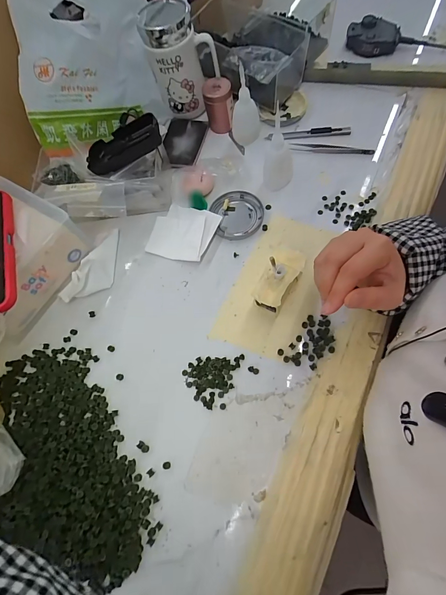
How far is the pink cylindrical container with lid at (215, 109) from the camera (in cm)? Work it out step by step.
Edge pixels: (214, 77), (223, 134)
Actual size ~ 9.2 cm
Size in the image = sqrt((223 - 214)**2 + (134 - 77)**2) = 58 px
Focal length ~ 300 px
Distance = focal length * actual size / size in the image = 300 * 9.2 / 58 = 47.6 cm
